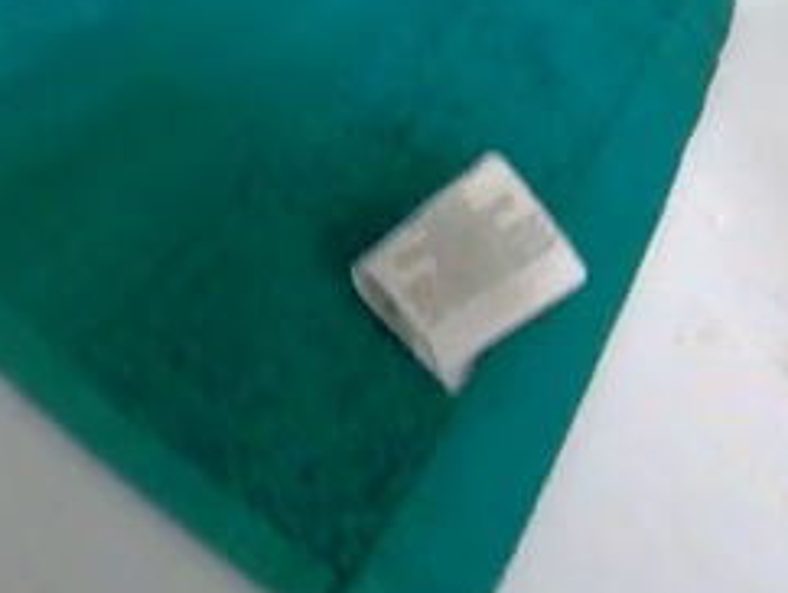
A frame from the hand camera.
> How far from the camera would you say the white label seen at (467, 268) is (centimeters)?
Maybe 21.1 centimeters.
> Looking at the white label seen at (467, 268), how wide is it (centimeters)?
My estimate is 2.6 centimeters.
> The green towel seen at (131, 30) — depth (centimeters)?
The green towel seen at (131, 30) sits about 22.3 centimeters away.
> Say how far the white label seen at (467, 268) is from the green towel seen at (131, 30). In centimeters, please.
It comes to 7.0 centimeters.
